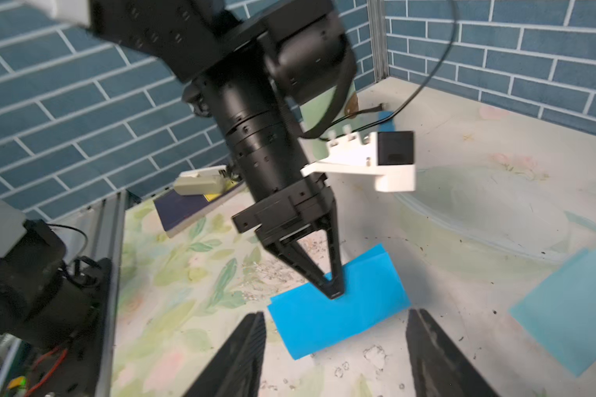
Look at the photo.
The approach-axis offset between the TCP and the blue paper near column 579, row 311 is 10.7 cm.
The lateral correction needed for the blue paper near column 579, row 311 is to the right.
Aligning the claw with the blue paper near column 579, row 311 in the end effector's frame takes 23.7 cm right and 13.5 cm down.
